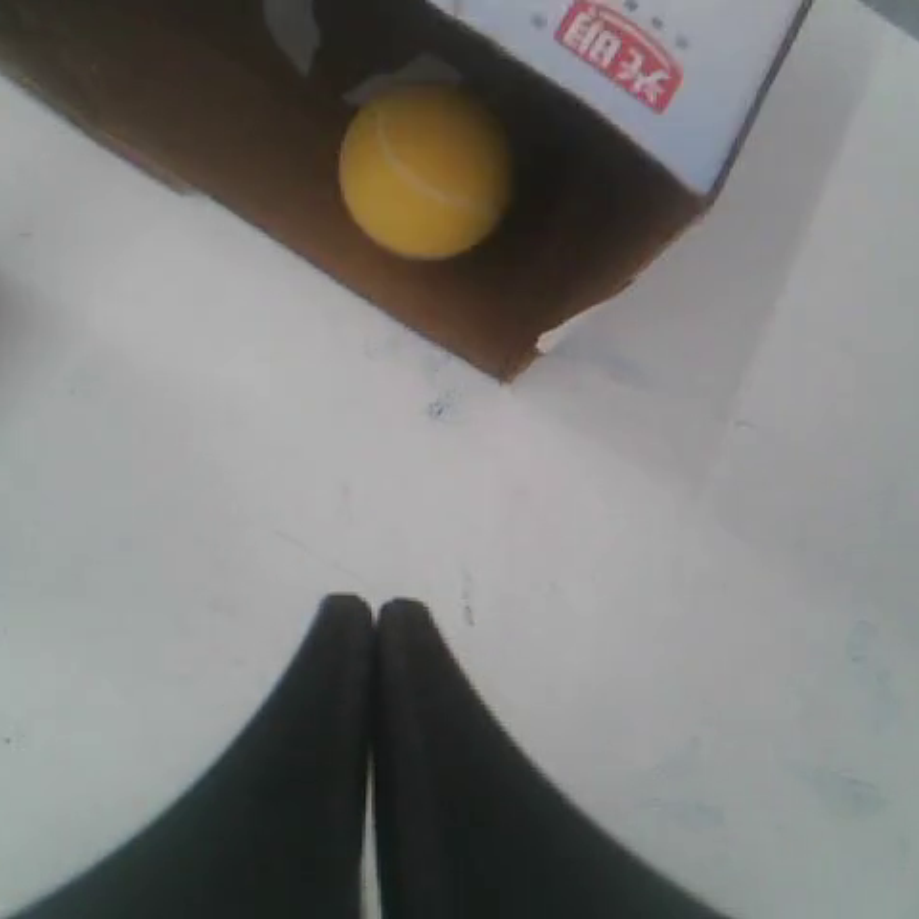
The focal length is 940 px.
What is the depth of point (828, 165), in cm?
41.5
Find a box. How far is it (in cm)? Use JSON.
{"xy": [627, 100], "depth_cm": 21.7}
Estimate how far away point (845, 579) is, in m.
0.35
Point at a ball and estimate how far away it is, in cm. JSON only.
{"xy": [425, 161], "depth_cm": 29.7}
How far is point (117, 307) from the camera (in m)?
0.30
